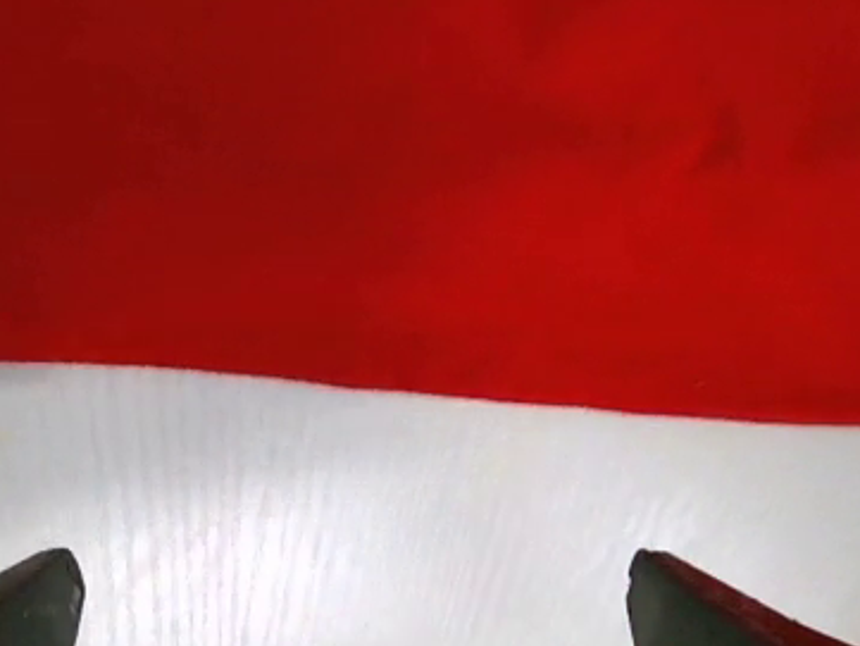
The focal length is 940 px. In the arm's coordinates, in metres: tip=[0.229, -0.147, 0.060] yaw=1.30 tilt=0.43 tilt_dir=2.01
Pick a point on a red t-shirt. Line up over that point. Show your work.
Red t-shirt: at (356, 113)
Going straight down, the gripper lands at: (266, 401)
Gap right in the picture ≈ 0.020 m
Gap up in the picture ≈ 0.055 m
Picture right, in the arm's axes = (cos(yaw), sin(yaw)) = (cos(1.30), sin(1.30)) = (0.267, 0.964)
Picture up, in the arm's axes = (-sin(yaw), cos(yaw)) = (-0.964, 0.267)
Move = gap right × picture right + gap up × picture up = 0.020 × (0.267, 0.964) + 0.055 × (-0.964, 0.267) = (-0.048, 0.034) m
Target = tip + move = (0.229, -0.147) + (-0.048, 0.034) = (0.181, -0.113) m
Length of the move = √((-0.048)² + 0.034²) = 0.059 m
Lined up already (within 0.02 m)? 0.059 ≥ 0.02, so no
